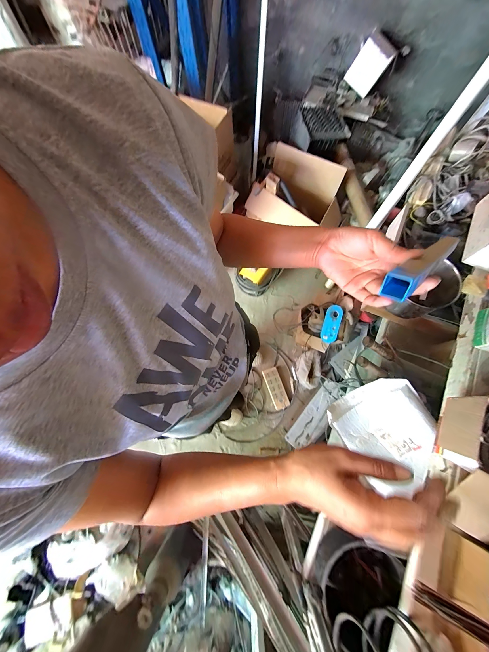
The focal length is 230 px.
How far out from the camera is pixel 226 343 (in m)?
0.359

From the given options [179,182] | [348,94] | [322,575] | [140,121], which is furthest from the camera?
[348,94]

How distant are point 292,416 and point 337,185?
4.339ft

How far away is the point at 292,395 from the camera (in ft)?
4.182

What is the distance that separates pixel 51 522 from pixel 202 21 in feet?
6.922

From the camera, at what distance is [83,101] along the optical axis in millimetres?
140

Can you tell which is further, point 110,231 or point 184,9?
point 184,9

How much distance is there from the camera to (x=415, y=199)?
37.42 inches

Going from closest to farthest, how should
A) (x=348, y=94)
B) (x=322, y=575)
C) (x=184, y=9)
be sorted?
(x=322, y=575)
(x=184, y=9)
(x=348, y=94)

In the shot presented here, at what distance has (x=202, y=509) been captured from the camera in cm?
28.8

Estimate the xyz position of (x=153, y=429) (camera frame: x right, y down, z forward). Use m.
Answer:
(-0.098, 0.112, 0.244)

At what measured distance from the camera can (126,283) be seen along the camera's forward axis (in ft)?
0.600

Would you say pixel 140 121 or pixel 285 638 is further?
pixel 285 638

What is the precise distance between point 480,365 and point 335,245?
0.414 metres

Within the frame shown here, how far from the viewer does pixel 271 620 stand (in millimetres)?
661

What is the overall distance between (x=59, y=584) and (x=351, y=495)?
1.043 metres

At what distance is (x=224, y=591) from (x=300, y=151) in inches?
85.79

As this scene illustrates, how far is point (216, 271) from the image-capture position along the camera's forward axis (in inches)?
9.94

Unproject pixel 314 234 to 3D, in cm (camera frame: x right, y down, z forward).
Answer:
(10.0, -13.1, 32.4)

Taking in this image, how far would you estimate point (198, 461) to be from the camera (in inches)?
12.54

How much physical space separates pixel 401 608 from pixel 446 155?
4.673 ft

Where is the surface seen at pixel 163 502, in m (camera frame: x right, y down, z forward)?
(-0.103, 0.223, 0.286)

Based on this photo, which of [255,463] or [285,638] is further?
[285,638]
